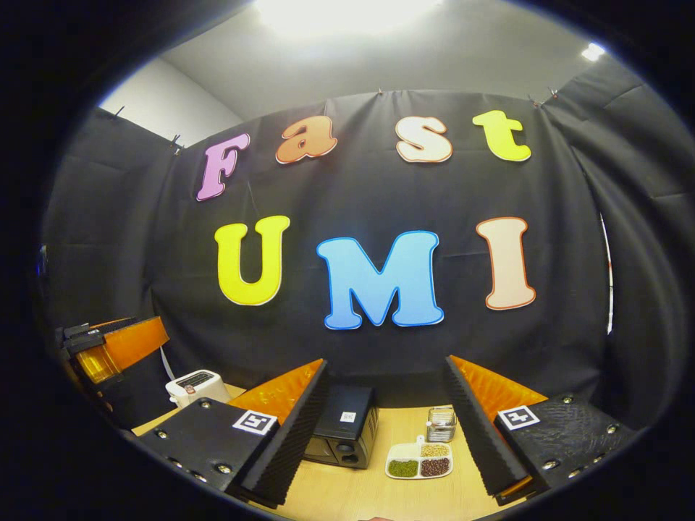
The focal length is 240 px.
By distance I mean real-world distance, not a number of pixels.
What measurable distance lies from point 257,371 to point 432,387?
57.1 centimetres

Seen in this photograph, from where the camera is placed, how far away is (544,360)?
44.9 centimetres

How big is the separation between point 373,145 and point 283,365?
2.684ft

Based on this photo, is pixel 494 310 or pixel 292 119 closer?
pixel 494 310

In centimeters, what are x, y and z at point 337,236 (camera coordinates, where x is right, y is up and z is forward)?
(-2.9, 7.4, 62.4)

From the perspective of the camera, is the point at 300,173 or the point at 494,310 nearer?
the point at 494,310

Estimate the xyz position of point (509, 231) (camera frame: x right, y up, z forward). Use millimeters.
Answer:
(432, 94, 510)

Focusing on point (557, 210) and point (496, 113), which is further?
point (496, 113)

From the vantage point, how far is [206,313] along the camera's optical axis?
712 mm

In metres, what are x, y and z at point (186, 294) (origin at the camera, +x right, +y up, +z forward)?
(-0.643, -0.141, 0.741)

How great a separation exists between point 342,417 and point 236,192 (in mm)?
812

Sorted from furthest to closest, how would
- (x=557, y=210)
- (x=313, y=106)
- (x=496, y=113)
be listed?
(x=313, y=106), (x=496, y=113), (x=557, y=210)

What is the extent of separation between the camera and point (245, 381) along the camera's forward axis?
675 mm

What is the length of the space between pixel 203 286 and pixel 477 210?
0.928 m

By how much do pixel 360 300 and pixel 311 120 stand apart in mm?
721

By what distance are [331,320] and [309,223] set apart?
1.022 ft

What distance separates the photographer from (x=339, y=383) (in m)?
0.604

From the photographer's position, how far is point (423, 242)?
1.864ft

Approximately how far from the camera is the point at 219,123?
154.2 cm

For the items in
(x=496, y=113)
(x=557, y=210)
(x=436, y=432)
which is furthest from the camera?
(x=496, y=113)

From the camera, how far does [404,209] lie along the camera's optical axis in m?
0.587

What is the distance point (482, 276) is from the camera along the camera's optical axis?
52.5 cm

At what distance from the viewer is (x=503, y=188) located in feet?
1.704
